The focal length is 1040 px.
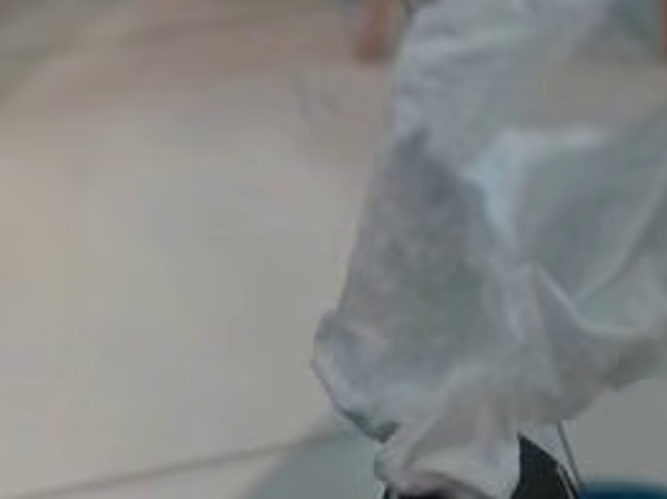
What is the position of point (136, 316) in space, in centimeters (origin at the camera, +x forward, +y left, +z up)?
(90.6, 17.0, -5.9)

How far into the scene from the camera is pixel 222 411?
0.85 m

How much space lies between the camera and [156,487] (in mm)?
817

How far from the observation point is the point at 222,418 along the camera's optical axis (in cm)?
85.1

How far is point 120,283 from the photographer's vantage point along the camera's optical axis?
0.93 metres

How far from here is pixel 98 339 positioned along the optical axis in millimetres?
894

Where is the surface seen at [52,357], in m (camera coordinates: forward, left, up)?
(0.885, 0.237, -0.092)

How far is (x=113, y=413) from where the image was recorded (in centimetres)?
85.4

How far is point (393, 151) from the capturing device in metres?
0.11

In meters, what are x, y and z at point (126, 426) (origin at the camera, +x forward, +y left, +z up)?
(0.848, 0.168, -0.145)

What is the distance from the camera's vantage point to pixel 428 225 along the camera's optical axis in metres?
0.10

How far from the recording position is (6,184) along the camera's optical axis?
99.6cm
